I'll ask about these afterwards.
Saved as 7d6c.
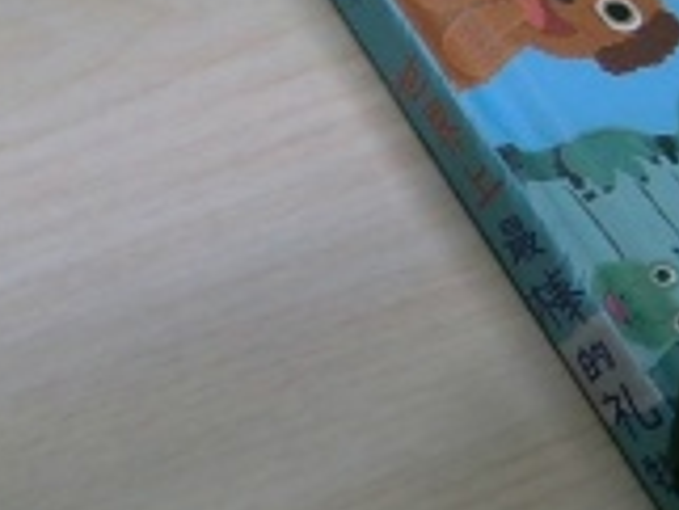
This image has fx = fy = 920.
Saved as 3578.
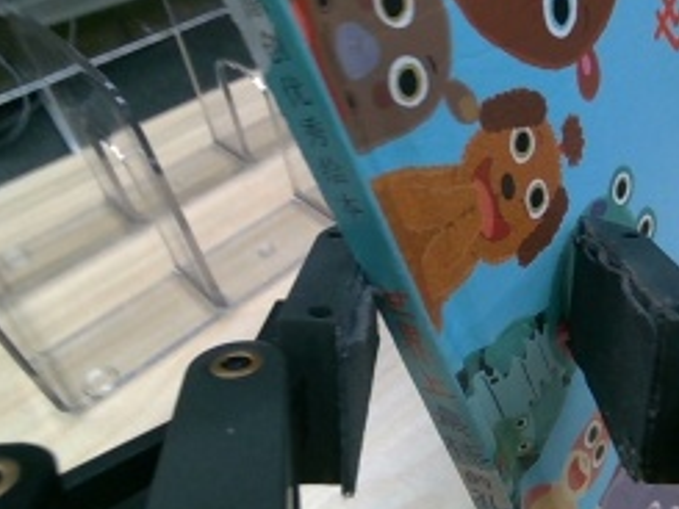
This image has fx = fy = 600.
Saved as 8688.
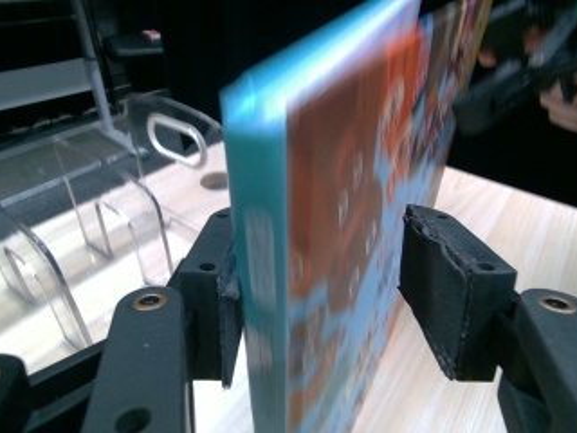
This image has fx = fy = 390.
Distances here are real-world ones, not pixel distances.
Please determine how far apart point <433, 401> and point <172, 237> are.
30.0 centimeters.
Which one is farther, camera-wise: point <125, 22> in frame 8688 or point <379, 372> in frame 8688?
Point <125, 22> in frame 8688.
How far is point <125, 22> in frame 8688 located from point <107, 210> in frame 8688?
231.3 centimeters.
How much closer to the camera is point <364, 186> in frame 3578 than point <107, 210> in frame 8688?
29.0 centimeters.
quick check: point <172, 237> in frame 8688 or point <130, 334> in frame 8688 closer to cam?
Point <130, 334> in frame 8688.
